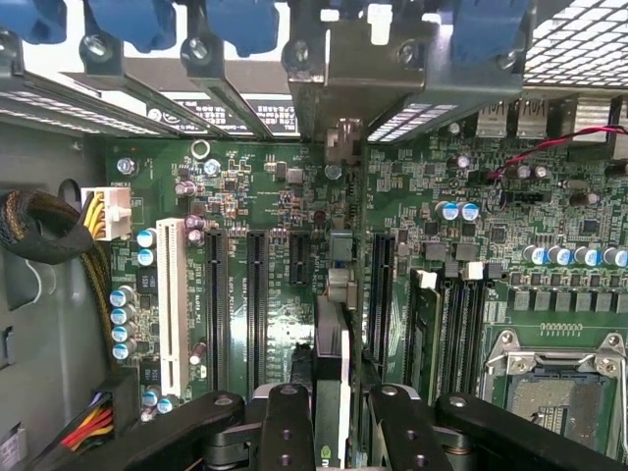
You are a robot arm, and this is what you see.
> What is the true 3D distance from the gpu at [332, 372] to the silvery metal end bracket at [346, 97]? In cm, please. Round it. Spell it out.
Nine centimetres
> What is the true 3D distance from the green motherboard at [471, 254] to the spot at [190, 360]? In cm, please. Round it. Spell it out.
Fifteen centimetres
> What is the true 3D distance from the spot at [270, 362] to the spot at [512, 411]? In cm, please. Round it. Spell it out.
Thirteen centimetres
